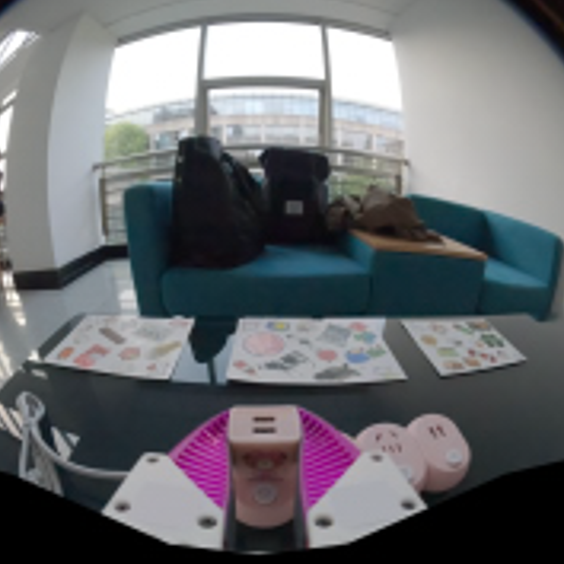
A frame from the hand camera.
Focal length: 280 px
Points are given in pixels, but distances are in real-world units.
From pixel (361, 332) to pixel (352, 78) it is 309.5 cm.
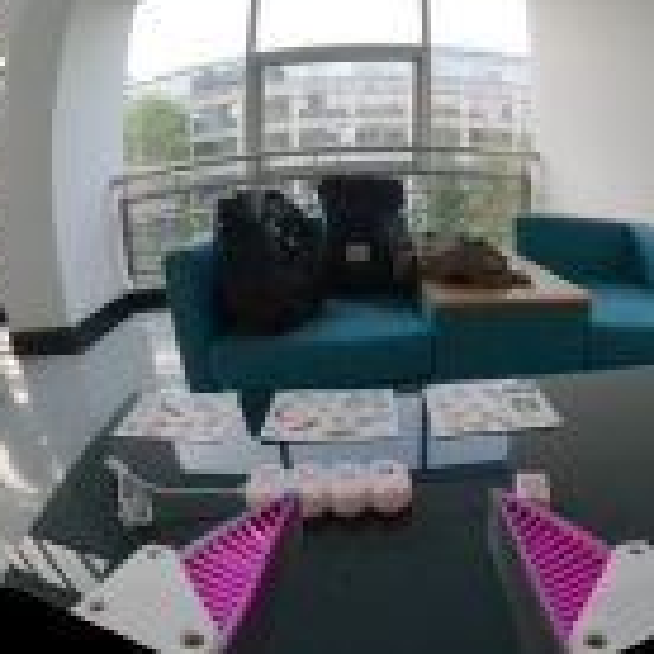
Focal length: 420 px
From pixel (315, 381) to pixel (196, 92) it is 291.3 cm.
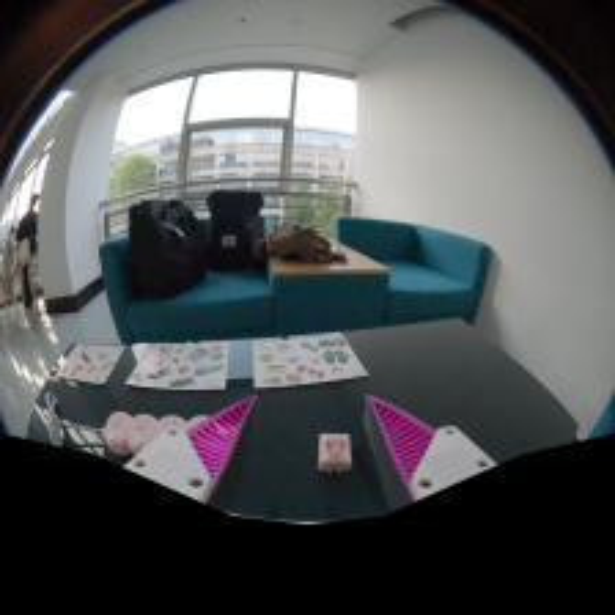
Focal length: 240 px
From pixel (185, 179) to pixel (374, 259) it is 244.4 cm.
